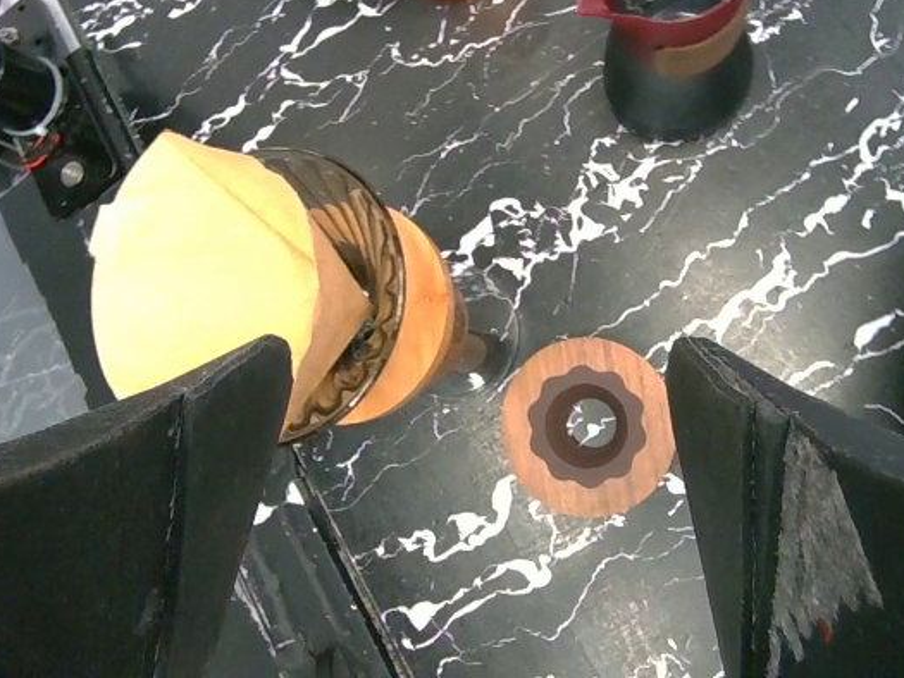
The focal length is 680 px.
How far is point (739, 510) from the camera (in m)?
0.106
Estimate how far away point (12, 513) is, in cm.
6.3
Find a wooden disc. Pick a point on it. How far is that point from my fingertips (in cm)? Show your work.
Where the fingertips would meet: at (477, 347), depth ≈ 14.9 cm
Wooden disc: at (606, 484), depth ≈ 37.2 cm
Forward = object depth - fingertip depth = 37.2 - 14.9 = 22.3 cm
Right of the fingertips ≈ 5.9 cm
Down from the fingertips ≈ 10.0 cm
Straight-line distance = √(forward² + right² + down²) = √(22.3² + 5.9² + 10.0²) = 25.1 cm
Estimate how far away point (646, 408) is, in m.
0.374
